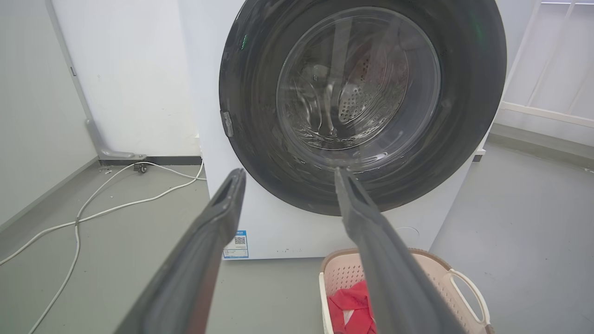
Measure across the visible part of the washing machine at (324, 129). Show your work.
Physical size ~ 55.6 cm
Opposite edges: (198, 129), (487, 129)
Size in pixels = 487 - 198 = 289 px
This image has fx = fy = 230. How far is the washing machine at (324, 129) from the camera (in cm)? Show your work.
Distance = focal length * physical size / size in pixels = 230 * 55.6 / 289 = 44.2 cm
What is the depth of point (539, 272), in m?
0.649
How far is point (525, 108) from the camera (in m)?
1.443
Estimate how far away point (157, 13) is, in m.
0.831
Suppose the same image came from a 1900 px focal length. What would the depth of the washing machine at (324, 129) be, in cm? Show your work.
Distance = focal length * physical size / size in pixels = 1900 * 55.6 / 289 = 365.5 cm
